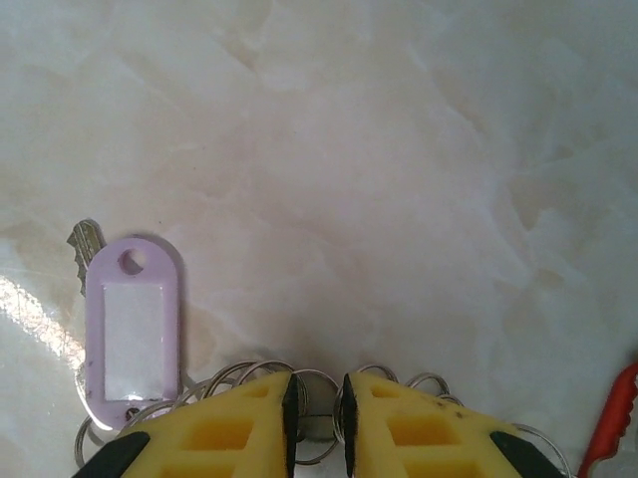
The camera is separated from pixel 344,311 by 10.6 cm.
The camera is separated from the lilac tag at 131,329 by 10.0 cm.
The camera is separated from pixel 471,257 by 10.8 cm.
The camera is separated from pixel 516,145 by 10.7 cm.
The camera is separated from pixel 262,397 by 7.6 cm.
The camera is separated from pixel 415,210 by 10.6 cm.
